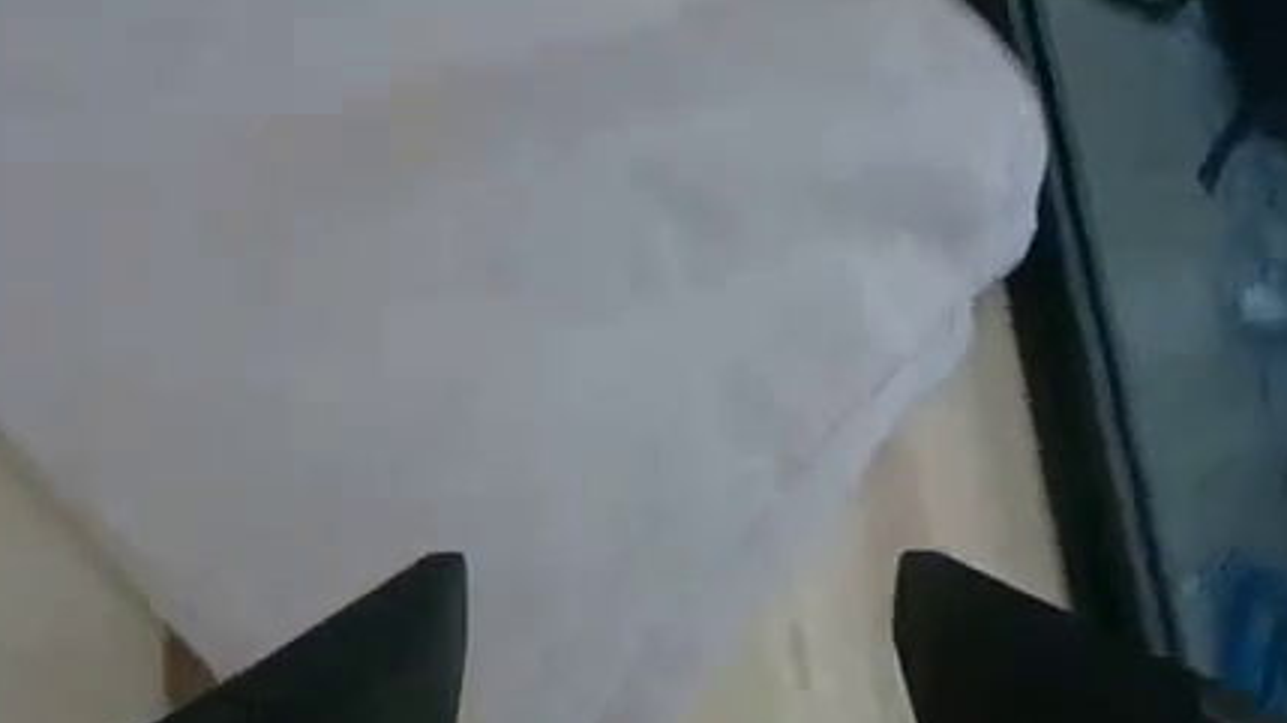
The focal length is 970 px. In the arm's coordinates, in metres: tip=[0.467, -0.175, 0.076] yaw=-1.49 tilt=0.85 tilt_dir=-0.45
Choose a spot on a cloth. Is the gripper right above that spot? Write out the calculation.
Cloth: at (418, 244)
Spot straight below the gripper: (436, 650)
Offset right in the image ≈ -0.009 m
Offset up in the image ≈ 0.076 m
Image right, in the arm's axes = (cos(yaw), sin(yaw)) = (cos(-1.49), sin(-1.49)) = (0.081, -0.997)
Image up, in the arm's axes = (-sin(yaw), cos(yaw)) = (0.997, 0.081)
Move = offset right * image right + offset up * image up = -0.009 * (0.081, -0.997) + 0.076 * (0.997, 0.081) = (0.075, 0.015) m
Goal = tip + move = (0.467, -0.175) + (0.075, 0.015) = (0.542, -0.160) m
Length of the move = sqrt(0.075^2 + 0.015^2) = 0.076 m
Lined up (within 0.02 m)? 0.076 >= 0.02, so no
